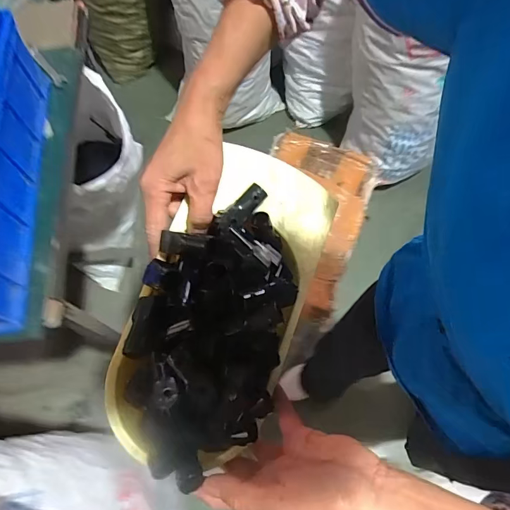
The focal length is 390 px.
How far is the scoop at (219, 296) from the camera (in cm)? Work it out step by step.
Opposite edges: (281, 161), (155, 475)
True span ≈ 30.2 cm
Span in pixels = sqrt((281 - 155)^2 + (475 - 161)^2) = 338 px
Depth = focal length * true span / span in pixels = 390 * 30.2 / 338 = 34.8 cm
